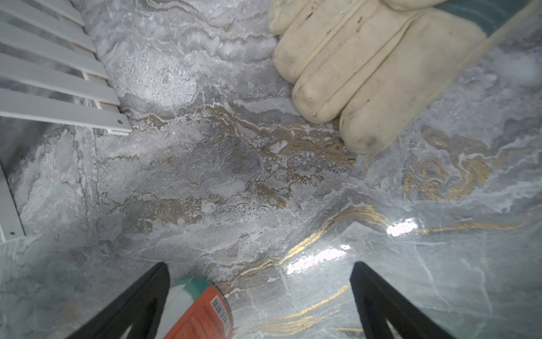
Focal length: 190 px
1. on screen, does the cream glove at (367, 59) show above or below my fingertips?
Above.
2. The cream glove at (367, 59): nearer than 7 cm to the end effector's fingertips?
Nope.
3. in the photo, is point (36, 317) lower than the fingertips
Yep.
